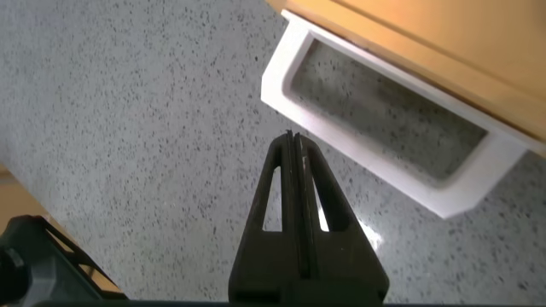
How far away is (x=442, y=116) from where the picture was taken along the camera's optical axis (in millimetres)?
184

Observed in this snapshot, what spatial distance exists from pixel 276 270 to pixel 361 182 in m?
0.159

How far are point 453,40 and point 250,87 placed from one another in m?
0.155

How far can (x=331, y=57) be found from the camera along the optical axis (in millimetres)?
208

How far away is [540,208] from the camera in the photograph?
0.169m

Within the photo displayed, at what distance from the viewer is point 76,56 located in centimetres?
32.2

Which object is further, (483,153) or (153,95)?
(153,95)

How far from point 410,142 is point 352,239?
145 millimetres

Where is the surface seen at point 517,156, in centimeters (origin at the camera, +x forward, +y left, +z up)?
(13.7, -12.3, 0.0)

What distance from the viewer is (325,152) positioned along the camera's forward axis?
218mm

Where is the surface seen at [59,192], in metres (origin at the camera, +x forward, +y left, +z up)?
(0.363, 0.281, -0.047)

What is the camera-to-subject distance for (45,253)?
0.430 metres

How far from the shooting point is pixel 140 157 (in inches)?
11.76

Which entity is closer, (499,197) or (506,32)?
(506,32)

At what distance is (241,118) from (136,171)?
14.5 centimetres

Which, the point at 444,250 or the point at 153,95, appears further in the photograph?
the point at 153,95

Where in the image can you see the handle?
[388, 136]

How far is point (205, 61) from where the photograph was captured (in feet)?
0.831
